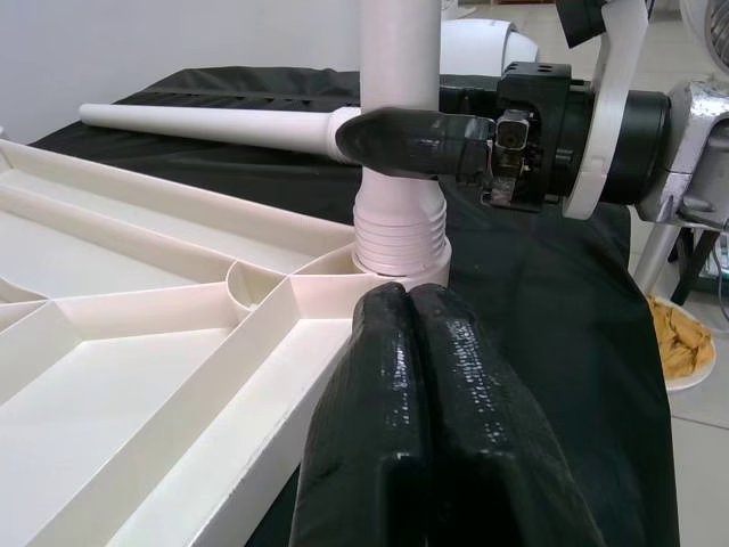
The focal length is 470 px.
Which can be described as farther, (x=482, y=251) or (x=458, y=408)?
(x=482, y=251)

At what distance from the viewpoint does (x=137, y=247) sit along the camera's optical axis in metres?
0.287

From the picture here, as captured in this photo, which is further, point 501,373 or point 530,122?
point 530,122

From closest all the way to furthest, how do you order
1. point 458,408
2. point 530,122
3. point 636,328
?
point 458,408, point 530,122, point 636,328

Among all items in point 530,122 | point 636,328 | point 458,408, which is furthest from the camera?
point 636,328

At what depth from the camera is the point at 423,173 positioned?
176 millimetres

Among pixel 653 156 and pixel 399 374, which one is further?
pixel 653 156

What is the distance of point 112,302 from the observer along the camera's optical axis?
0.708ft

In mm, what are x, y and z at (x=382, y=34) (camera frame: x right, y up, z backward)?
(5, 86, -168)

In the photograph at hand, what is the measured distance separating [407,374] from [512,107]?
14.0 cm

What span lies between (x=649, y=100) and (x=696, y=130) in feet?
0.066

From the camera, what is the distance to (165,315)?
0.221 meters

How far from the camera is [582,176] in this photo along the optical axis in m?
0.174

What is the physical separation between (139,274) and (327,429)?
0.254 metres

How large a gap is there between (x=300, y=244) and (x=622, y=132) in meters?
0.166

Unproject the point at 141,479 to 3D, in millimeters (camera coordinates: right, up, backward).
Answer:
(-74, -68, -151)

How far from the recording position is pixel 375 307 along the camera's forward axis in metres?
0.083

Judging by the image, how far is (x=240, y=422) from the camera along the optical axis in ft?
0.573

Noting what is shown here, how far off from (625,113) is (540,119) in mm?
31

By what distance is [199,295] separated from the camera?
21.8cm

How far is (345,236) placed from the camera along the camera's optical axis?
255 mm

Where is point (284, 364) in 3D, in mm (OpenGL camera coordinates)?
(-36, -40, -199)

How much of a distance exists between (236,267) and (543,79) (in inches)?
6.24
